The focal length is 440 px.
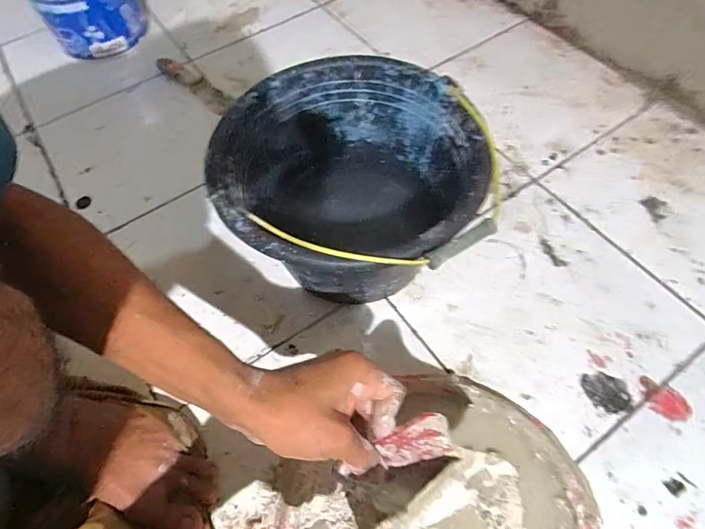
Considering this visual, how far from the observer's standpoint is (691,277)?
57.4 cm

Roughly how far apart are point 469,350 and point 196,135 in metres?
0.574

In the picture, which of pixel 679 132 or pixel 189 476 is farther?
pixel 679 132

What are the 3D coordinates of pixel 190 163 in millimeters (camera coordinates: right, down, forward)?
(-267, -167, 727)

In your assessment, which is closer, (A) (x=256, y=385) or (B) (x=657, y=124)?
(A) (x=256, y=385)

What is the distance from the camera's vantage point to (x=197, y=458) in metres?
0.468

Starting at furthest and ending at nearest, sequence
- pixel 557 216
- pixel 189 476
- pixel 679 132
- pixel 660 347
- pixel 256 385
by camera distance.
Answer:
pixel 679 132
pixel 557 216
pixel 660 347
pixel 189 476
pixel 256 385

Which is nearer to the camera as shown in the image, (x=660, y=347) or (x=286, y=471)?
(x=286, y=471)

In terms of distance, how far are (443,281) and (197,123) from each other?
0.516 meters

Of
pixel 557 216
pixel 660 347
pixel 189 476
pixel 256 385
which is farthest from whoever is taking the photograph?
pixel 557 216

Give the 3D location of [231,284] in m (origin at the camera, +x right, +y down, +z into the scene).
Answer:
(-0.164, 0.027, 0.595)

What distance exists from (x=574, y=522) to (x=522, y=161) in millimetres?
486

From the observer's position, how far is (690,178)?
0.644 meters

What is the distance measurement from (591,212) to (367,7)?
61.5 cm

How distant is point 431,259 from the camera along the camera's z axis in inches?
15.12

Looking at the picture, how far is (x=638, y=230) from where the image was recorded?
2.006 feet

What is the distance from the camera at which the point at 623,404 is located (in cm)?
49.6

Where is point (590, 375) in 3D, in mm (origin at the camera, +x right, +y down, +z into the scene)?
(277, 129, 513)

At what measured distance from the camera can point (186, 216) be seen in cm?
69.1

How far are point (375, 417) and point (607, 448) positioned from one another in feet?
0.968

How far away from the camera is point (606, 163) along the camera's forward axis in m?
0.672

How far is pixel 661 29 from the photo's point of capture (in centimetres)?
70.7

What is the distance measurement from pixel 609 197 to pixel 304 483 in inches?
22.08
